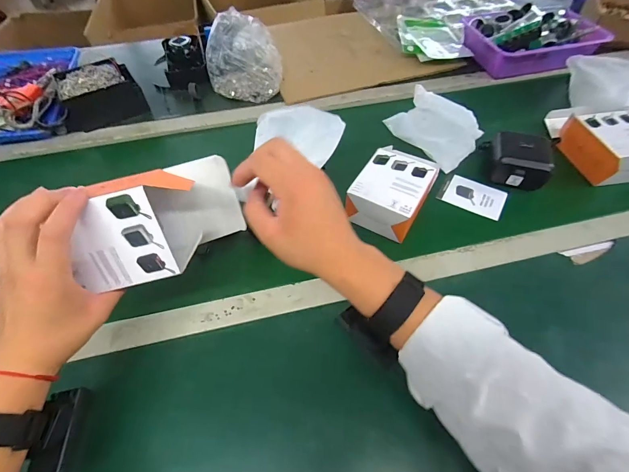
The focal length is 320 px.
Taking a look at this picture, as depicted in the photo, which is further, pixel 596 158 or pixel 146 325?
pixel 596 158

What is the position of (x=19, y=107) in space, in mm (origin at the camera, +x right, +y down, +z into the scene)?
(-597, -260, 644)

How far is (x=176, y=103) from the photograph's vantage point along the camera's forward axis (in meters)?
0.748

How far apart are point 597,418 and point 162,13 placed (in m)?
2.118

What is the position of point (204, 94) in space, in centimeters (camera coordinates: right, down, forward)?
(-24.9, -32.0, 72.3)

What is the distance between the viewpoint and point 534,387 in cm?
22.8

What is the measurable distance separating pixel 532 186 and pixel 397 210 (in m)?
0.264

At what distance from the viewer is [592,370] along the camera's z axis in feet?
1.190

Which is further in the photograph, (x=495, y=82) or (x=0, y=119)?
(x=495, y=82)

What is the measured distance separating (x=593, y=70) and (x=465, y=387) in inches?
29.28

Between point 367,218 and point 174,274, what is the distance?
0.278 metres

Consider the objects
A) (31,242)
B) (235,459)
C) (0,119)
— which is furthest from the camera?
(0,119)

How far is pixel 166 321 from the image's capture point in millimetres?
408

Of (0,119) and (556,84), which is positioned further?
(556,84)

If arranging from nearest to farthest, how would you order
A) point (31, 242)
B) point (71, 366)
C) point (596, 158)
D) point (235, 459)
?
point (31, 242) < point (235, 459) < point (71, 366) < point (596, 158)

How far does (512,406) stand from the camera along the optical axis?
0.745ft

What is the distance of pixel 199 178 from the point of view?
0.366 meters

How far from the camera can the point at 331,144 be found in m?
0.488

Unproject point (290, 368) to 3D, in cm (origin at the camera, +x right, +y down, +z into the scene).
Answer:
(-2.8, 15.2, 36.7)

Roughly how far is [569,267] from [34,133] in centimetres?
95.7

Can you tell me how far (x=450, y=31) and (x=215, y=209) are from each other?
82.2 cm

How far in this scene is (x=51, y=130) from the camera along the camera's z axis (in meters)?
0.643

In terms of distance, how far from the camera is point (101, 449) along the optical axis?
0.321m
